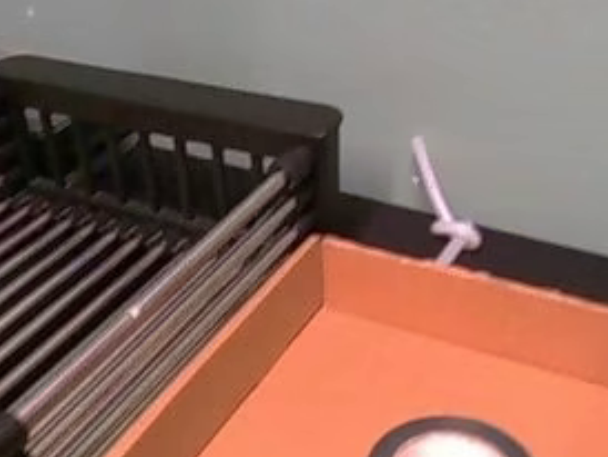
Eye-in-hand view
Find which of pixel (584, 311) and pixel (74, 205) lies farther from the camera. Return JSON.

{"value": "pixel (74, 205)"}

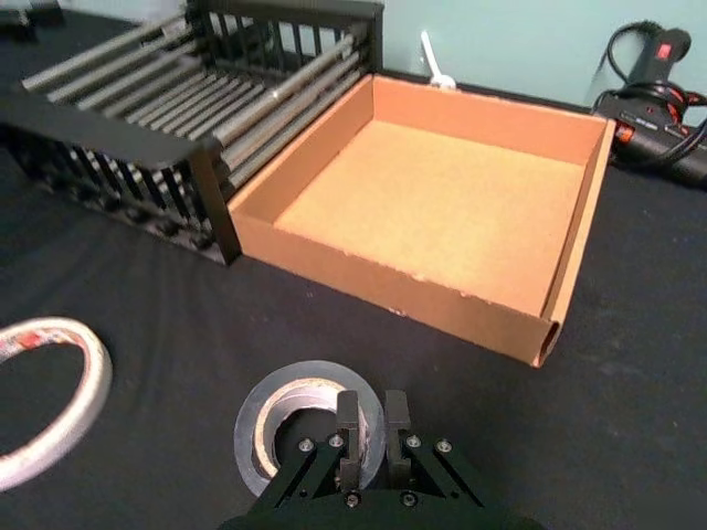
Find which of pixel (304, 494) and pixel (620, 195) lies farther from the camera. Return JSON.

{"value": "pixel (620, 195)"}

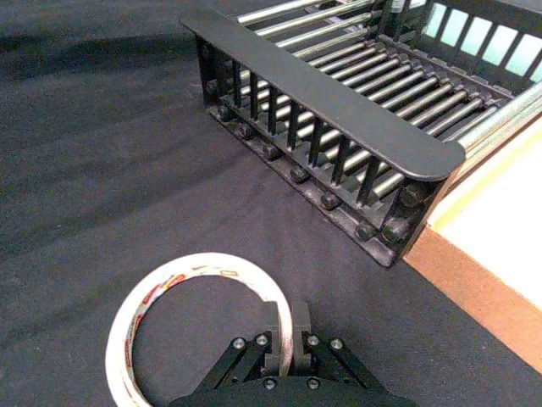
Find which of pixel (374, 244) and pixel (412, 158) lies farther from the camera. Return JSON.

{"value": "pixel (374, 244)"}

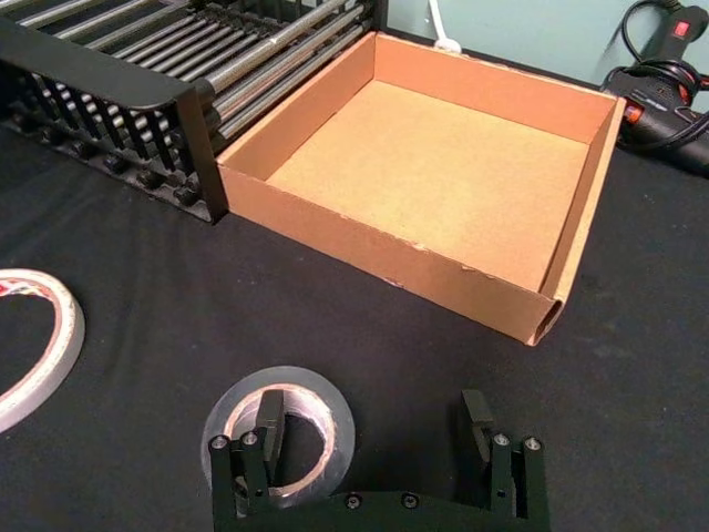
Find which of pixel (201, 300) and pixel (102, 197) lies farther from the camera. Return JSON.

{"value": "pixel (102, 197)"}

